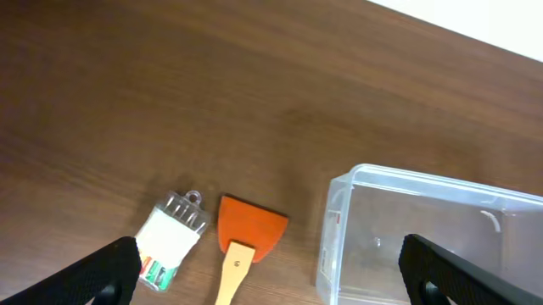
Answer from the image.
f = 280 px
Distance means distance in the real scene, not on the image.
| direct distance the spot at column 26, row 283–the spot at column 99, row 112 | 230 millimeters. |
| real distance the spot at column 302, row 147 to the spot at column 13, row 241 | 391 millimeters. |
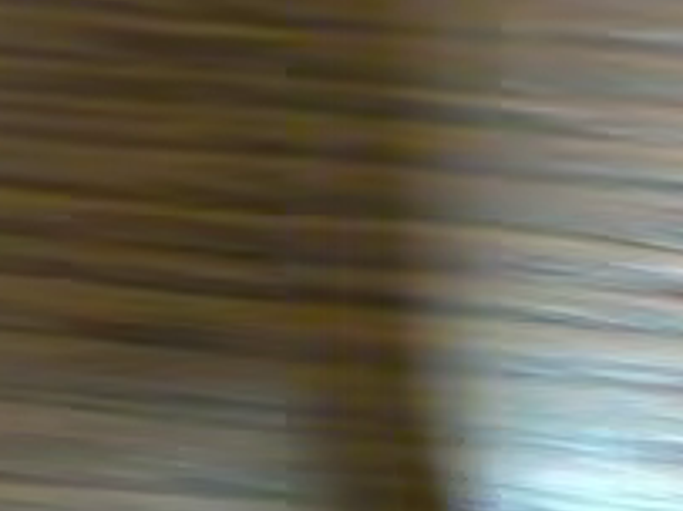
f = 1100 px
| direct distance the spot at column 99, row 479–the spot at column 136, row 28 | 35 millimeters. |
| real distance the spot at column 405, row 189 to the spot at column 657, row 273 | 19 millimeters. |
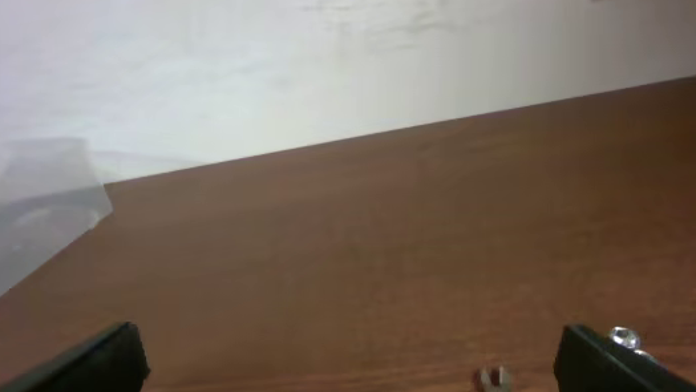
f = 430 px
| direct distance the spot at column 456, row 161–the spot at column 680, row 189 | 211 millimeters. |
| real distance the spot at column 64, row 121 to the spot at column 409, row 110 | 485 millimeters. |
